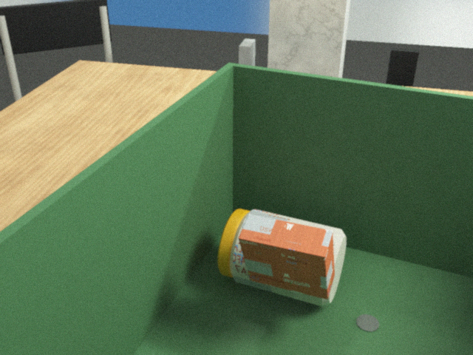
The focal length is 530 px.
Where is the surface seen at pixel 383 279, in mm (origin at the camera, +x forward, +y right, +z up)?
(617, 172, -120)

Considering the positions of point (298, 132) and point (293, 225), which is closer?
point (293, 225)

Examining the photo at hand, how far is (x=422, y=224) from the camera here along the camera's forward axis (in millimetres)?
614

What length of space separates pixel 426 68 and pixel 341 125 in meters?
3.715

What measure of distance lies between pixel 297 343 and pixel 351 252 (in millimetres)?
169

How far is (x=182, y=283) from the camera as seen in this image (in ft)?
1.975

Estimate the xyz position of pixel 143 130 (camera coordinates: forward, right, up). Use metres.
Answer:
(0.460, -0.081, 0.041)

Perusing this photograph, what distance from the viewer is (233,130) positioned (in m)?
0.654

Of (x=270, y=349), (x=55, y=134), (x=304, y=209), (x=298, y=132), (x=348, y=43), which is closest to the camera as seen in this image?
(x=270, y=349)

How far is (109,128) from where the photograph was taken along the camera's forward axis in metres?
0.980

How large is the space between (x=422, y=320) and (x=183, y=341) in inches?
9.99

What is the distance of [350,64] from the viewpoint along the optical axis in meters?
4.048

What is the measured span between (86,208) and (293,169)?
1.020ft

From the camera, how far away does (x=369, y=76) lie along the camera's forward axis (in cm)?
381.9

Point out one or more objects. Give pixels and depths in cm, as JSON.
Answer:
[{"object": "coin", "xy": [367, 322], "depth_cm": 55.6}]

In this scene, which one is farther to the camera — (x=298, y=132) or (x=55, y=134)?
(x=55, y=134)

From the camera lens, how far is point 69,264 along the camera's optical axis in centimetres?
39.2

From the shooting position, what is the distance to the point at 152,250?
514mm
